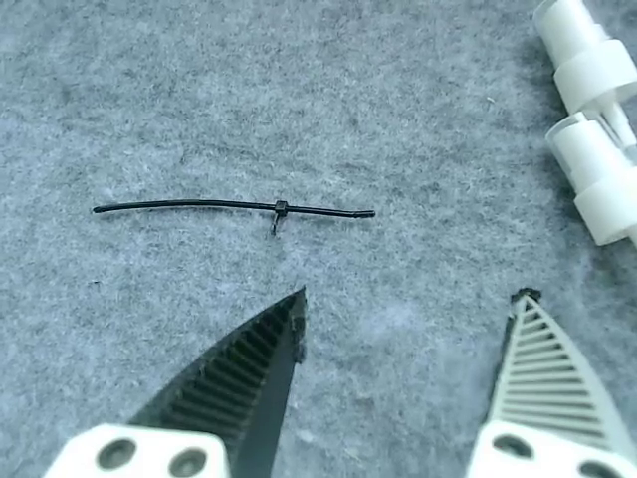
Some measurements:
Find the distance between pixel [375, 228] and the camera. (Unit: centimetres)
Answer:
16.2
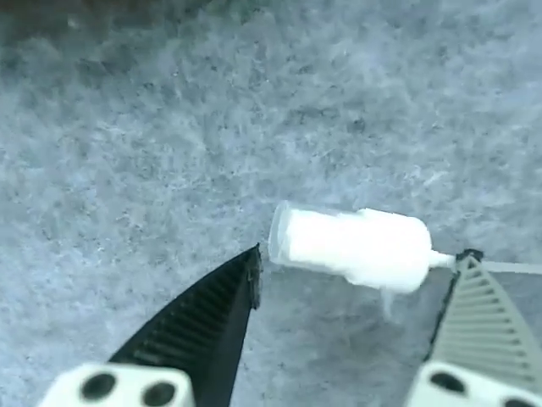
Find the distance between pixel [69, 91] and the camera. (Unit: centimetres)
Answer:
11.0
